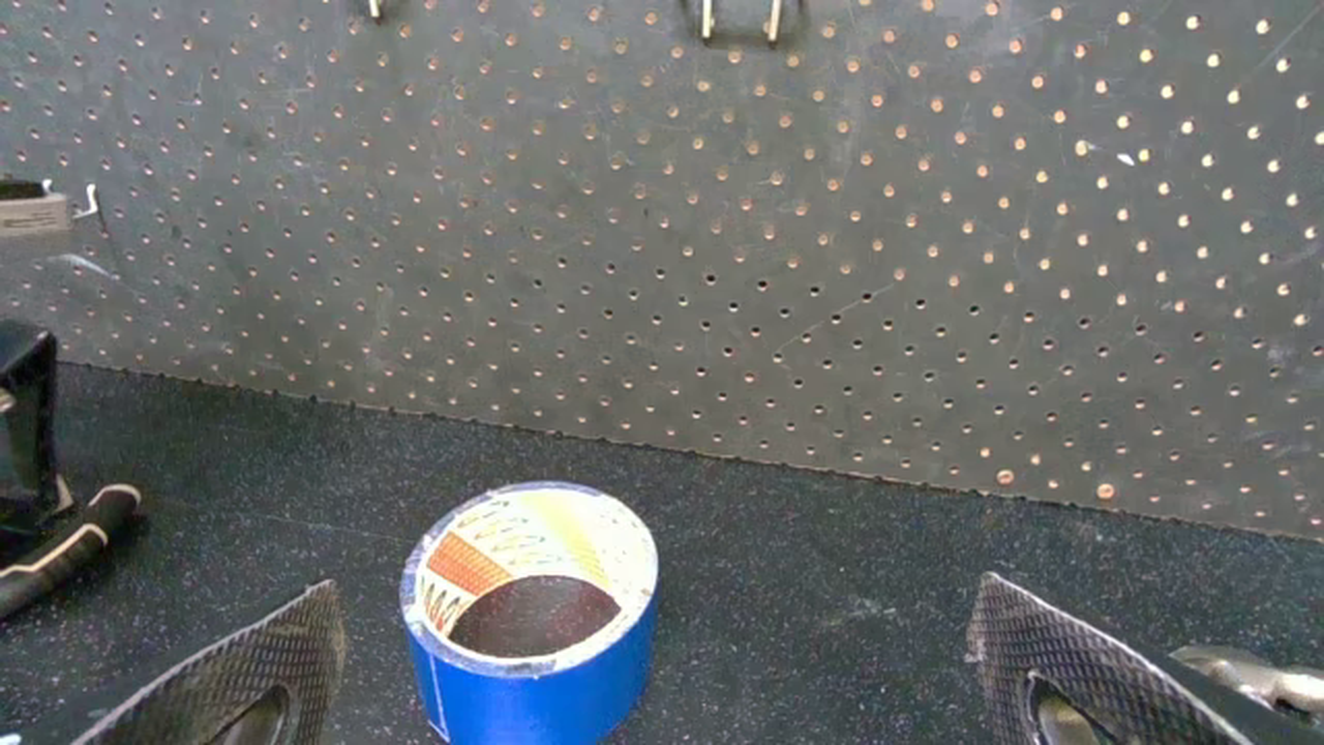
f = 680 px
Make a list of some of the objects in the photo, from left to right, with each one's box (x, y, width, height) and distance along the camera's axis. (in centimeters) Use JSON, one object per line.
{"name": "blue tape roll", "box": [401, 482, 257, 263], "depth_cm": 21.5}
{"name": "silver metal tool", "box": [1173, 646, 151, 80], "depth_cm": 25.5}

